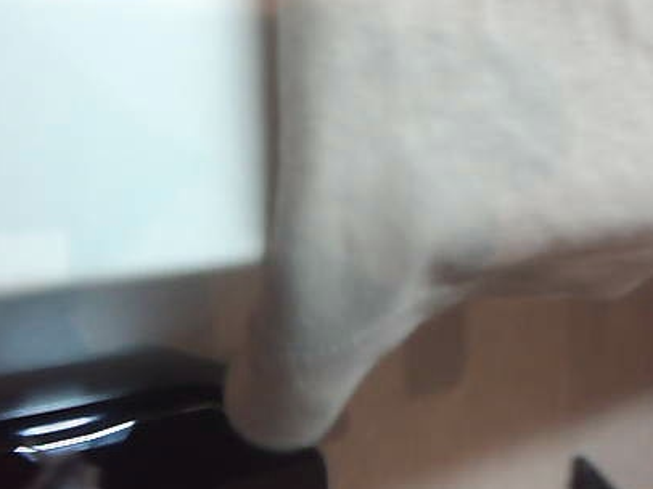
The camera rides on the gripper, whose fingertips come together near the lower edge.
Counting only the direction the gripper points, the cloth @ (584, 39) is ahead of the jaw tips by 3.0 inches.
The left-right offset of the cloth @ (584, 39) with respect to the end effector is 1.8 inches to the right.
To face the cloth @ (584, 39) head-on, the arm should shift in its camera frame up.
